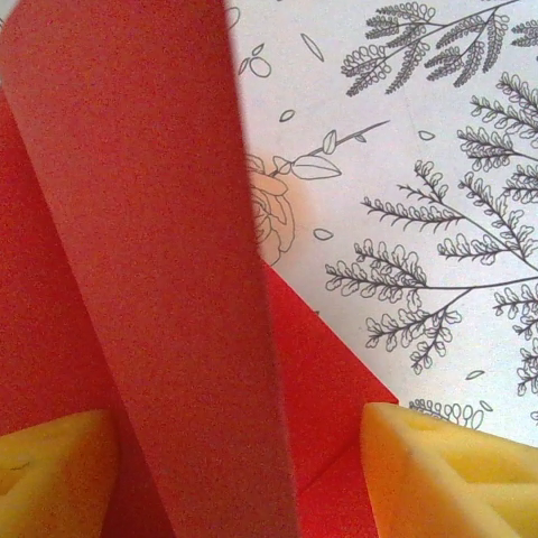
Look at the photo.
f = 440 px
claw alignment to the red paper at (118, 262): left by 3 cm, up by 3 cm
